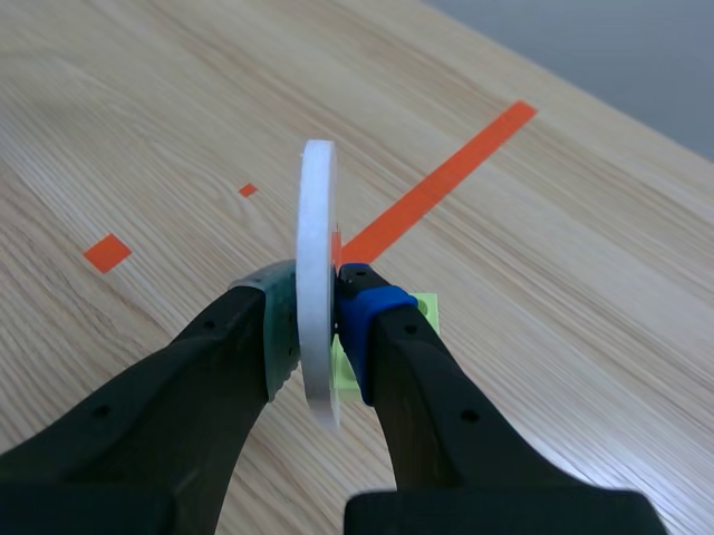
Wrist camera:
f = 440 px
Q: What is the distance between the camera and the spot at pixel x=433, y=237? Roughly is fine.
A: Looking through the camera, the spot at pixel x=433, y=237 is about 0.28 m away.
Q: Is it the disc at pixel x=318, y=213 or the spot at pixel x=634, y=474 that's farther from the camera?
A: Measured from the camera, the farther of the disc at pixel x=318, y=213 and the spot at pixel x=634, y=474 is the spot at pixel x=634, y=474.
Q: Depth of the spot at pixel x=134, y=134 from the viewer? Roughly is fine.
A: The depth of the spot at pixel x=134, y=134 is 0.30 m.
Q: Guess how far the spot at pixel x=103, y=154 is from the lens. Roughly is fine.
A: The range from the camera to the spot at pixel x=103, y=154 is 0.29 m.
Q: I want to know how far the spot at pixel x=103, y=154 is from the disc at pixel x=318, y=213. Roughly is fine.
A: The spot at pixel x=103, y=154 and the disc at pixel x=318, y=213 are 0.26 m apart.
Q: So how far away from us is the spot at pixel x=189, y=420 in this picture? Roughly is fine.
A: From the viewpoint of this photo, the spot at pixel x=189, y=420 is 0.07 m away.
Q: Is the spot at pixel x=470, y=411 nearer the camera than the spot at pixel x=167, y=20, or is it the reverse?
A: Between the spot at pixel x=470, y=411 and the spot at pixel x=167, y=20, the one more in the foreground is the spot at pixel x=470, y=411.
